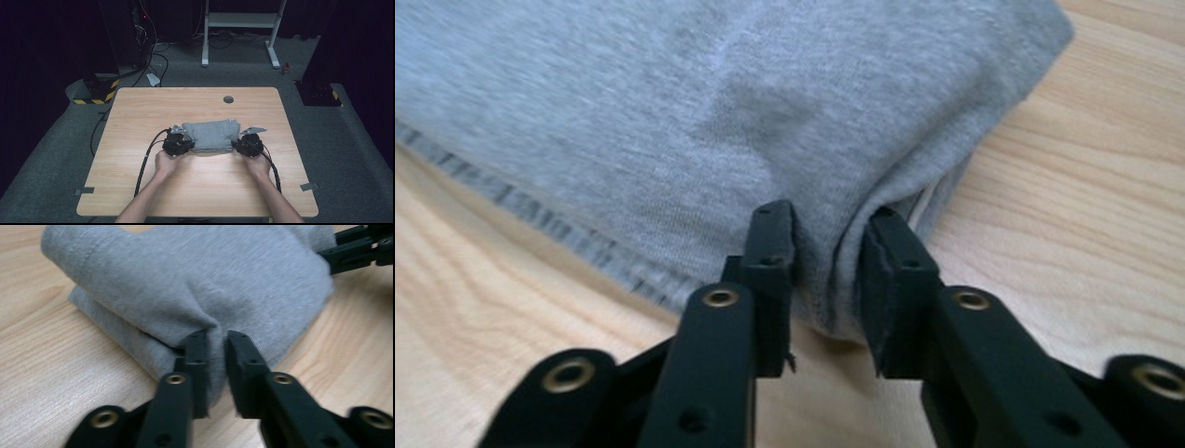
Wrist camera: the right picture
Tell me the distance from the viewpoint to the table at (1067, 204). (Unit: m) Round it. 0.13 metres.
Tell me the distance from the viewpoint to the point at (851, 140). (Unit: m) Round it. 0.09 metres.
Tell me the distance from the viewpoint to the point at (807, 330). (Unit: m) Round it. 0.11 metres.
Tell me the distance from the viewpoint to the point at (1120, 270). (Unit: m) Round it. 0.12 metres.
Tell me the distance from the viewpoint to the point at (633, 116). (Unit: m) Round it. 0.12 metres.
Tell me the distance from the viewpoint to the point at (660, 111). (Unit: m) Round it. 0.12 metres.
